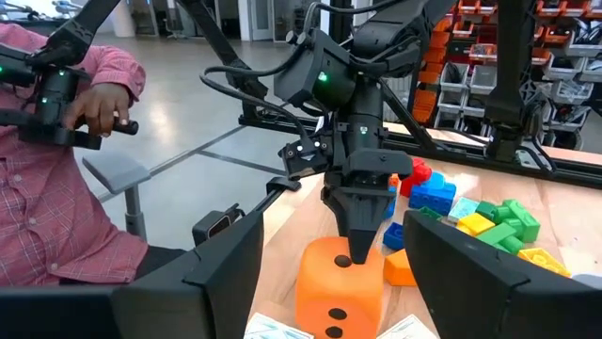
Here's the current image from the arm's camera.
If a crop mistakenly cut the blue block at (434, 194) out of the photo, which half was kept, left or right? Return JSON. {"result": "left"}
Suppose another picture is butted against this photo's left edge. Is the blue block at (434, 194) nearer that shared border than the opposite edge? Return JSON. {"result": "no"}
